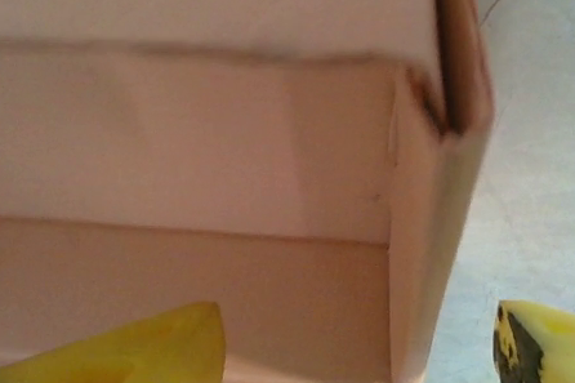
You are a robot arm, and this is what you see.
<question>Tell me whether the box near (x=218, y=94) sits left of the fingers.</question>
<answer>Yes.</answer>
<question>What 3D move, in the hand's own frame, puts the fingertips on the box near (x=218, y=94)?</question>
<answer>1.1 inches to the left, 1.3 inches up, 1.1 inches forward.</answer>
